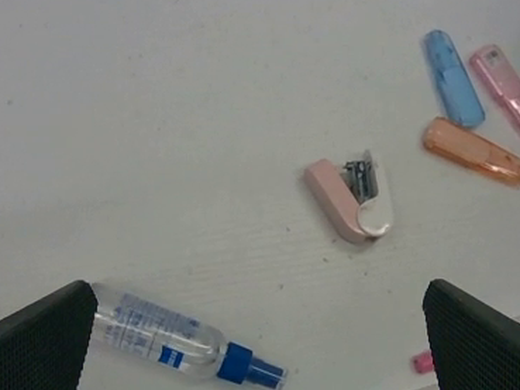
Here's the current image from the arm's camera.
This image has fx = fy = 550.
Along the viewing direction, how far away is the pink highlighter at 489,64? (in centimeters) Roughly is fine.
~43 cm
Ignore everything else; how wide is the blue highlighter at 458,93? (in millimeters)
~27 mm
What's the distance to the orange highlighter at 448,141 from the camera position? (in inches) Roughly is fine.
~16 in
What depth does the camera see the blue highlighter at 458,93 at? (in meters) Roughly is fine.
~0.42 m
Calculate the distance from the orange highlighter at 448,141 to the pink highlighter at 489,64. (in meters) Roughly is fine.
~0.08 m
